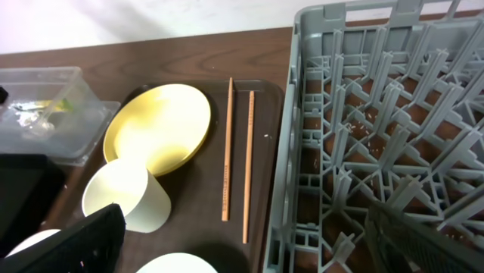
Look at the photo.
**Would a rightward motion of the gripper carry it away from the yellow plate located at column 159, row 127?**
Yes.

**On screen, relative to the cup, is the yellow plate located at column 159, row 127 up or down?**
up

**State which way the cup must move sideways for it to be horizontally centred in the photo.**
right

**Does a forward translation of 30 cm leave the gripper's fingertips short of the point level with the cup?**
No.

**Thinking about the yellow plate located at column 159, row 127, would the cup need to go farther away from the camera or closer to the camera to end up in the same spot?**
farther

